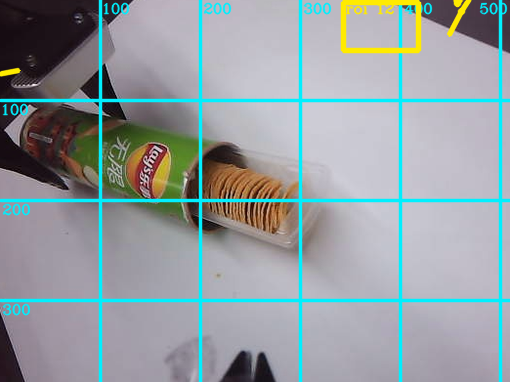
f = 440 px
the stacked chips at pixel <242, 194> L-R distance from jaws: 1.1 inches left
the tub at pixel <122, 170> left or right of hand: Left
